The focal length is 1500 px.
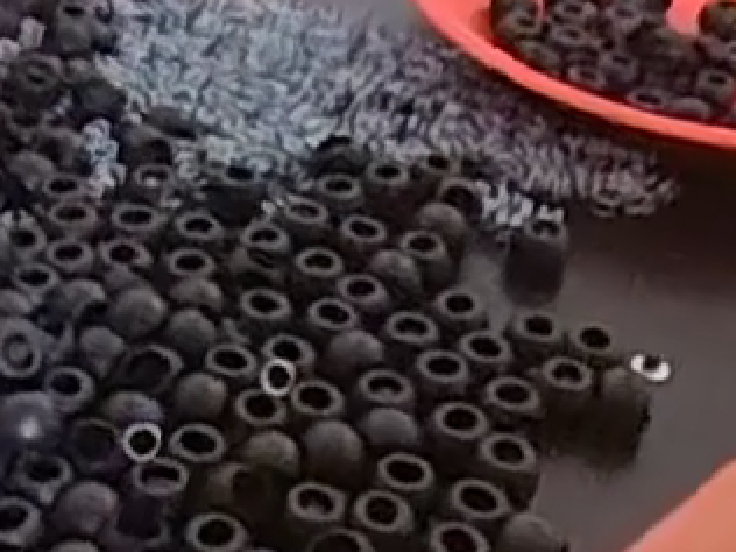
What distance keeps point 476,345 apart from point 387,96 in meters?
0.123

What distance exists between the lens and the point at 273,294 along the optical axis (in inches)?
14.23

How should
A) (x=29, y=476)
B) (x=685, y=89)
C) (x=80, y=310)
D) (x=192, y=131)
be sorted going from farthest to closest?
(x=685, y=89)
(x=192, y=131)
(x=80, y=310)
(x=29, y=476)

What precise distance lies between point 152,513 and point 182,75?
18.7cm

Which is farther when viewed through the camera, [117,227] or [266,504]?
[117,227]

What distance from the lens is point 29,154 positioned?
396 mm

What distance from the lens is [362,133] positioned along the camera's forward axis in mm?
436

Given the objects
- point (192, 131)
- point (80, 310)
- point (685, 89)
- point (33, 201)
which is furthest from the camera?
point (685, 89)

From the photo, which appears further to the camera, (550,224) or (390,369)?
(550,224)

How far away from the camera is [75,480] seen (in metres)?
0.303

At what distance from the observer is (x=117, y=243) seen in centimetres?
36.7

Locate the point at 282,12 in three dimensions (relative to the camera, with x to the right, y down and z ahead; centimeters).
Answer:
(-2.8, -8.6, 49.0)

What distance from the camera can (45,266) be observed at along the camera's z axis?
35.7 centimetres

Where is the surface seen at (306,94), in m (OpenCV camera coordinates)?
(-0.019, -0.054, 0.449)

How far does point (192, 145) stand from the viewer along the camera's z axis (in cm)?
41.4

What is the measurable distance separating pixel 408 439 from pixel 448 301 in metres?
0.051

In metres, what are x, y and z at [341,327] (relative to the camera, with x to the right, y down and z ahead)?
(-0.007, 0.012, 0.354)

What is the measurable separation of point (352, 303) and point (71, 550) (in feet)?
0.340

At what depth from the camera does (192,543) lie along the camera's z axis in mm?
294

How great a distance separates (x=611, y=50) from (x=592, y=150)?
0.053 metres

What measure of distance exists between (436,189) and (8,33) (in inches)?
5.84

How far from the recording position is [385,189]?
15.98 inches
